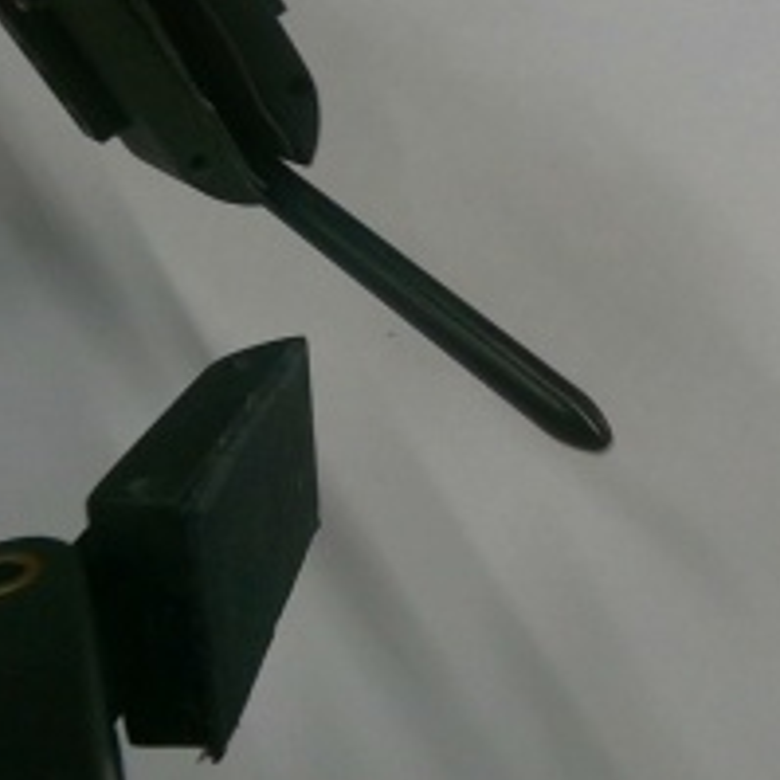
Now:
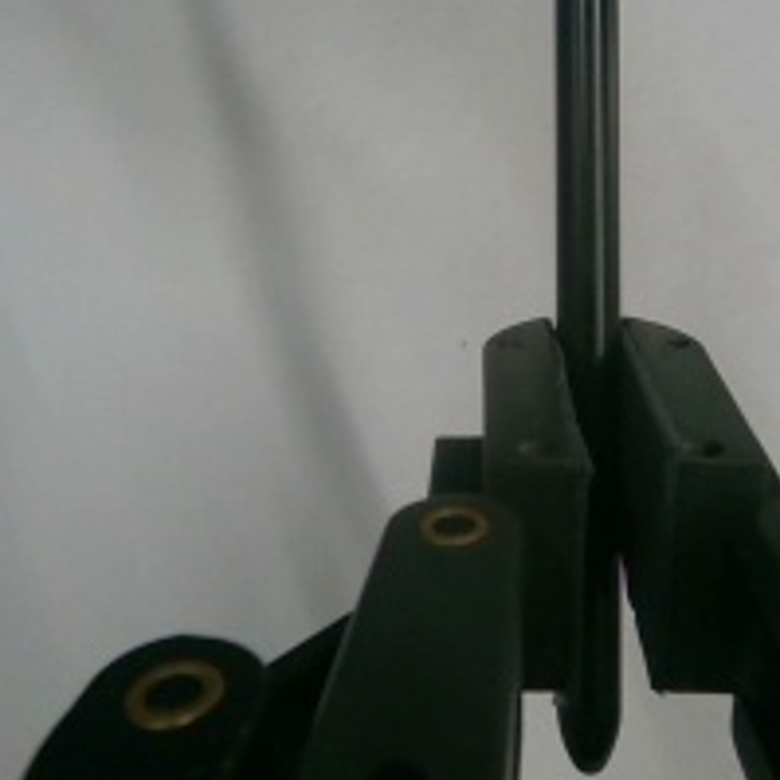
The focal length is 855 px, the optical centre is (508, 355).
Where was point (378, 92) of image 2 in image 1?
hidden
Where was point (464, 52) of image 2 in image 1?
[354, 61]
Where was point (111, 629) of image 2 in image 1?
hidden
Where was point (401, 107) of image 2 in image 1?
hidden
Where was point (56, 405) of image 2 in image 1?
[1, 440]
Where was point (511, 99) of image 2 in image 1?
[404, 99]
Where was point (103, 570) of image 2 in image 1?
hidden
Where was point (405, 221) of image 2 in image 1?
hidden
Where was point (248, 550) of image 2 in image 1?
hidden
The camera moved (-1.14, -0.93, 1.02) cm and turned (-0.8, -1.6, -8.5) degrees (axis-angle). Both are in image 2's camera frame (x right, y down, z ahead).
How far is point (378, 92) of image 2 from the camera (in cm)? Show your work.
Match in image 1: hidden, so can't triangulate
Estimated depth ~ 20.6 cm
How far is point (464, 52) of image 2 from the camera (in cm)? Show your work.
Match in image 1: (354, 61)
Lens distortion: small
Corrected for the turn = (354, 61) rotated by (0.8, 1.6, 8.5) degrees = (424, 31)
Parallax in x = 424 - 464 = -40 px
Pixels from centre = 424 - 508 = -84 px
Depth = (focal length * move right - pixels from centre * move ahead) / parallax = (855 * (-1.14) - (-84) * 1.02) / (-40) = (-974.7 - (-85.68)) / (-40) = -889.02 / (-40) = 22.2 cm
